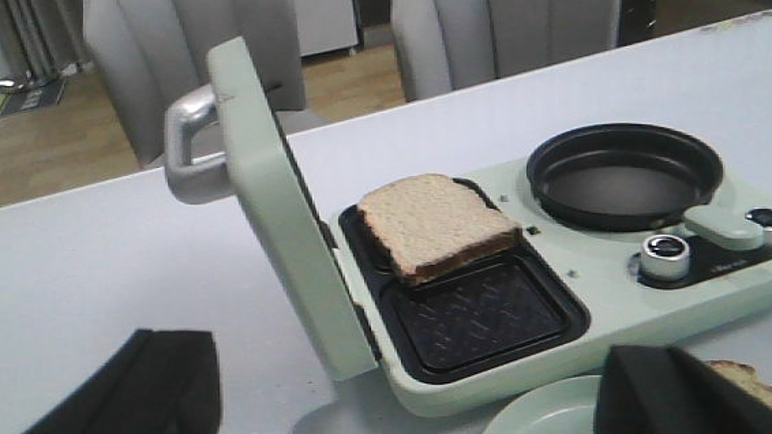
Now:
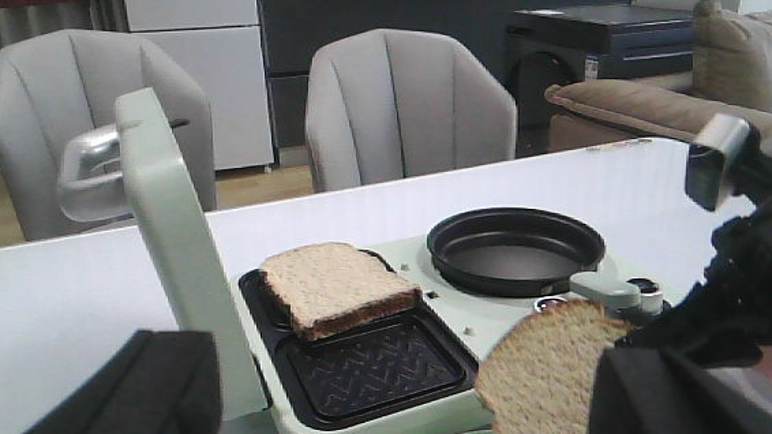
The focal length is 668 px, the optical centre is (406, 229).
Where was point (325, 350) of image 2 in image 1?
[427, 294]
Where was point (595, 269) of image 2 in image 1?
[711, 200]
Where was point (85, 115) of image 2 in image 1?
[172, 18]
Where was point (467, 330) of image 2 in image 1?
[571, 272]
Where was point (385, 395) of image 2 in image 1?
[490, 344]
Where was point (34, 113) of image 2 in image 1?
[127, 22]
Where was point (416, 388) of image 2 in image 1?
[521, 337]
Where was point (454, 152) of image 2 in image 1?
[550, 35]
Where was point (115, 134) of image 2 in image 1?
[212, 98]
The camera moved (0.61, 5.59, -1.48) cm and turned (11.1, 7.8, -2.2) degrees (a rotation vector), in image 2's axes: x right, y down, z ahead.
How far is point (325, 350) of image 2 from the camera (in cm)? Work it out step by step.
Same point in image 1: (427, 294)
Lens distortion: small
Corrected for the turn = (427, 294) rotated by (-11.1, -7.8, 2.2) degrees = (329, 429)
Parallax in y = 429 − 350 = 79 px
Pixels from centre = 429 − 229 = 200 px
Depth = (focal length × move down − pixels from centre × move ahead) / parallax = (668 × 5.59 − 200 × (-1.48)) / 79 = (3734.12 − (-296)) / 79 = 4030.12 / 79 = 51.0 cm
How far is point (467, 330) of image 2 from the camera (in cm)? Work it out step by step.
Same point in image 1: (571, 272)
Lens distortion: small
Corrected for the turn = (571, 272) rotated by (-11.1, -7.8, 2.2) degrees = (476, 407)
Parallax in y = 407 − 330 = 77 px
Pixels from centre = 407 − 229 = 178 px
Depth = (focal length × move down − pixels from centre × move ahead) / parallax = (668 × 5.59 − 178 × (-1.48)) / 77 = (3734.12 − (-263.44)) / 77 = 3997.56 / 77 = 51.9 cm
